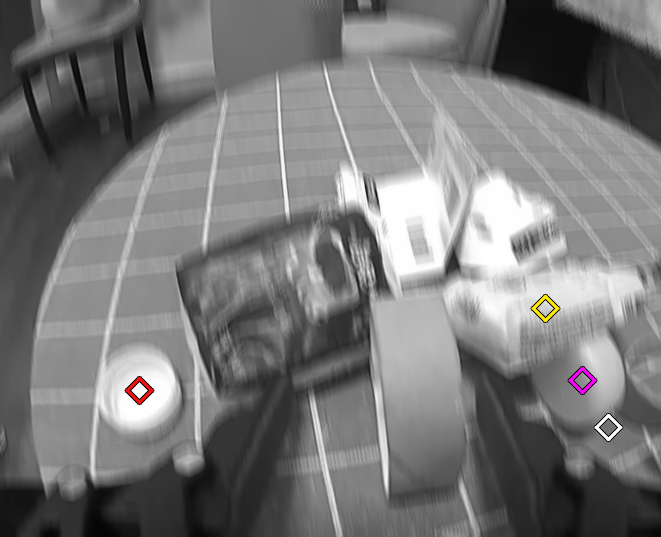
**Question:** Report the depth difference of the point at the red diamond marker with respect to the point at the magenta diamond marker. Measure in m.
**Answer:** roughly 0.027 meters

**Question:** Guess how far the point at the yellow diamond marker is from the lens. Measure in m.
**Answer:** roughly 0.110 meters

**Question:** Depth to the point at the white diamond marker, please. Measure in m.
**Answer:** roughly 0.125 meters

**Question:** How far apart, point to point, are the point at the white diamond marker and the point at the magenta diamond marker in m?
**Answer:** roughly 0.041 meters

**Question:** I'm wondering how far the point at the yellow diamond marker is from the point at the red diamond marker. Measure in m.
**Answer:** roughly 0.138 meters

